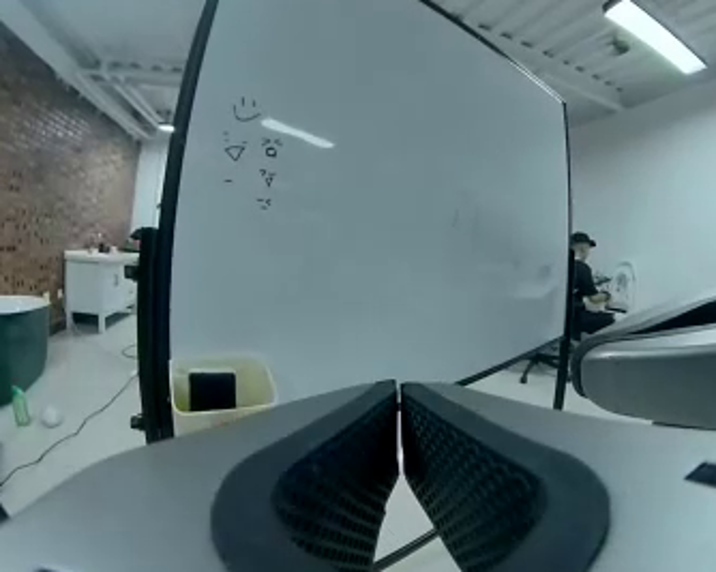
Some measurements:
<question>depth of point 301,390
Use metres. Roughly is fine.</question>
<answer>0.51 m</answer>
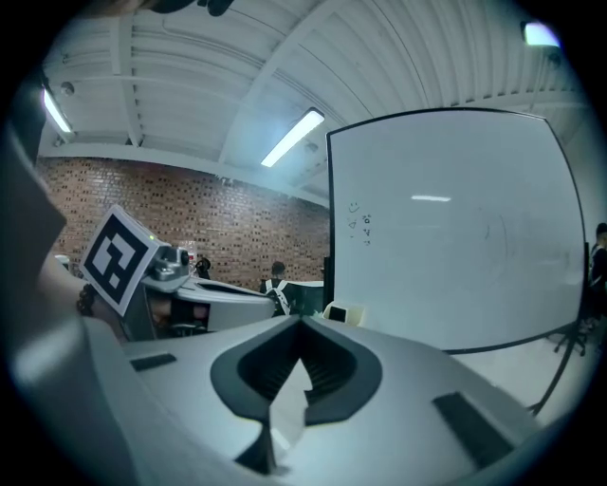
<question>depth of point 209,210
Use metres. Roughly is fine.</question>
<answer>2.00 m</answer>
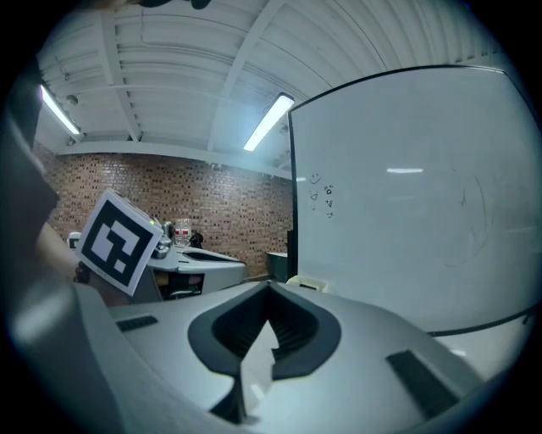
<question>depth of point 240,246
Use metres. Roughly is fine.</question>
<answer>2.46 m</answer>
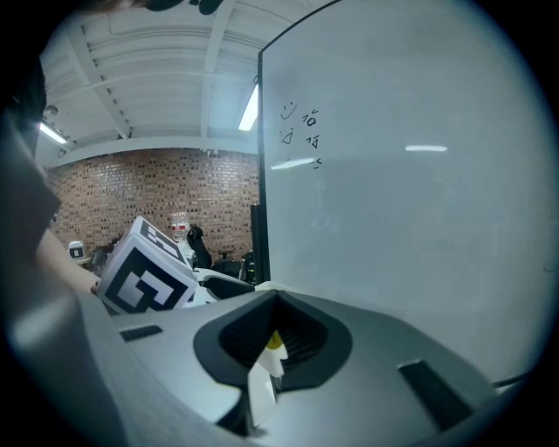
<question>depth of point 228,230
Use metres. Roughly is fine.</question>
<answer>2.22 m</answer>
